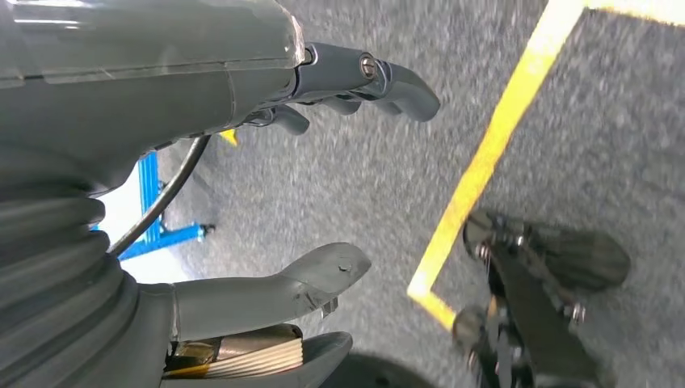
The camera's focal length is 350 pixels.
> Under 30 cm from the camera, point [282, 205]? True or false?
false
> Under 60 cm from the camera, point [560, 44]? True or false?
true
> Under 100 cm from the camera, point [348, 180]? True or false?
true
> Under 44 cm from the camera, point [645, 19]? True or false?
true
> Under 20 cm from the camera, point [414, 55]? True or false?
false
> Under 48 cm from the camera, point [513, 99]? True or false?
true
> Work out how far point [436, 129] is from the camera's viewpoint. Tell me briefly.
37.1 cm or so.
